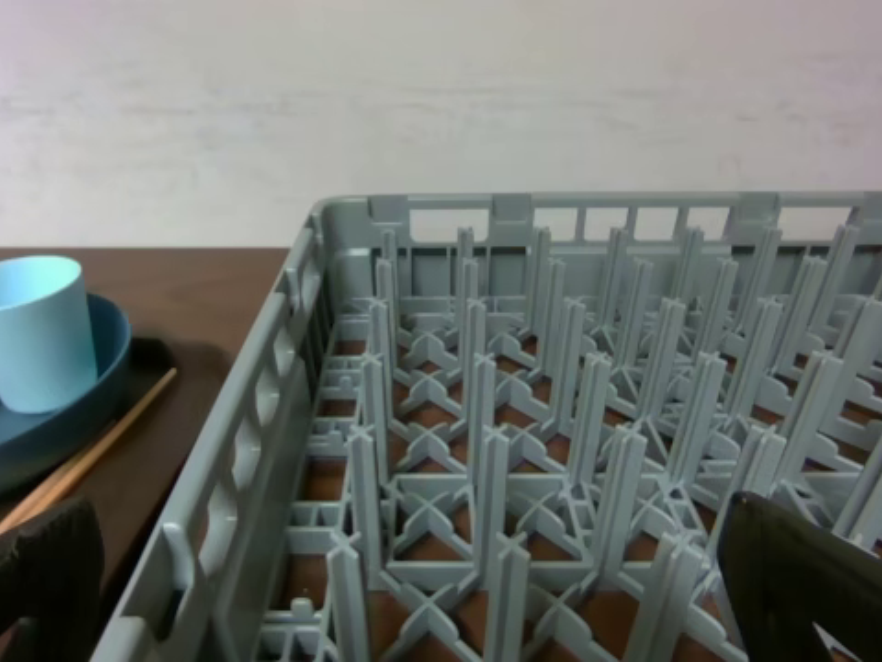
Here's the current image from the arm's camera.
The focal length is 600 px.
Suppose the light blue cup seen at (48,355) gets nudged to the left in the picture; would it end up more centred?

no

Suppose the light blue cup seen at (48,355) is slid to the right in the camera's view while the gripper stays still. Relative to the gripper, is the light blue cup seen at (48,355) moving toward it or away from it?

toward it

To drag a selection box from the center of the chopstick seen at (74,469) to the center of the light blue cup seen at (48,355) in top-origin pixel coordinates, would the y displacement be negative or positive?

negative

